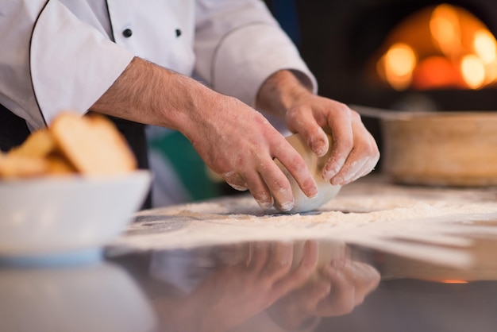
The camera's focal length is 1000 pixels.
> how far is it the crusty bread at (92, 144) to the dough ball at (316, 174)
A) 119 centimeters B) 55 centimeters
B) 55 centimeters
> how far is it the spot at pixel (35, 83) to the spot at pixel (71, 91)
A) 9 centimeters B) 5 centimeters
B) 5 centimeters
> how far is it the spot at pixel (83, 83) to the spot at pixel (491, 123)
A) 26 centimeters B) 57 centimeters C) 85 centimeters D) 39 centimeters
C) 85 centimeters
